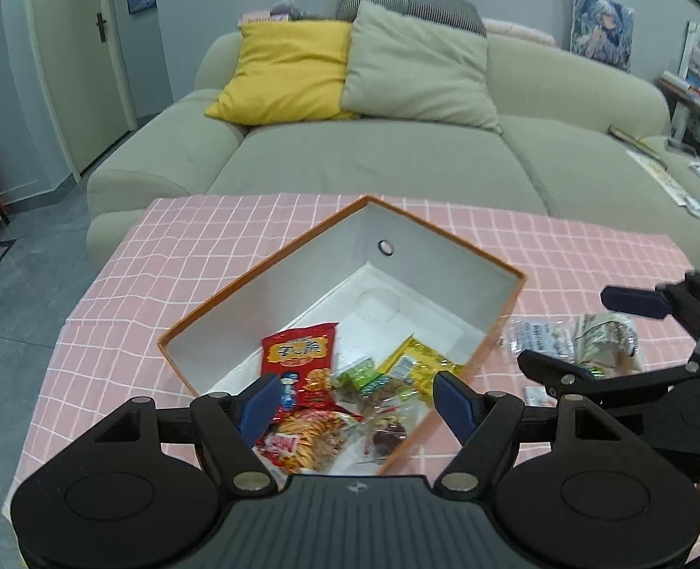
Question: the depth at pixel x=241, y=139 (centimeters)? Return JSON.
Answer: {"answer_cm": 88.3}

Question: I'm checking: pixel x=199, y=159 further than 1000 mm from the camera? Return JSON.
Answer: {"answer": false}

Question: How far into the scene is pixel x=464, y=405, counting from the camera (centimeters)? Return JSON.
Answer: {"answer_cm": 10.4}

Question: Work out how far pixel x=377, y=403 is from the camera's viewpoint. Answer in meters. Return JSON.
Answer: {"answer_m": 0.317}

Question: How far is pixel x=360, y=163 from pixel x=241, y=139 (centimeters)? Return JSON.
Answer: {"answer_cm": 39.1}

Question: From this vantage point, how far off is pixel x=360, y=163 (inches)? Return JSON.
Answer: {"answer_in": 27.9}

